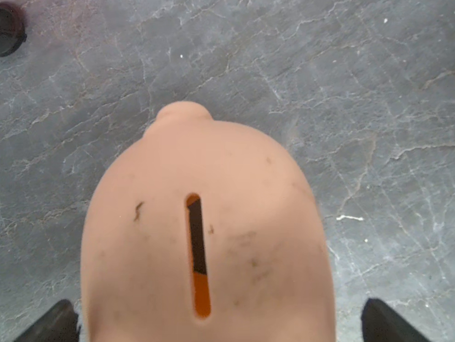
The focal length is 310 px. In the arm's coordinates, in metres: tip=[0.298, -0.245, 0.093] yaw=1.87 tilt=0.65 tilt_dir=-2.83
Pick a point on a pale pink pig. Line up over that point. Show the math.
Pale pink pig: at (204, 237)
Going straight down, the gripper lands at: (218, 308)
Error right in the picture ≈ -0.004 m
Error up in the picture ≈ 0.021 m
Picture right, in the arm's axes = (cos(yaw), sin(yaw)) = (cos(1.87), sin(1.87)) = (-0.295, 0.956)
Picture up, in the arm's axes = (-sin(yaw), cos(yaw)) = (-0.956, -0.295)
Move = error right × picture right + error up × picture up = -0.004 × (-0.295, 0.956) + 0.021 × (-0.956, -0.295) = (-0.019, -0.010) m
Target = tip + move = (0.298, -0.245) + (-0.019, -0.010) = (0.279, -0.255) m
Length of the move = √((-0.019)² + (-0.010)²) = 0.021 m
Lined up before the move (within 0.02 m)? 0.021 ≥ 0.02, so no
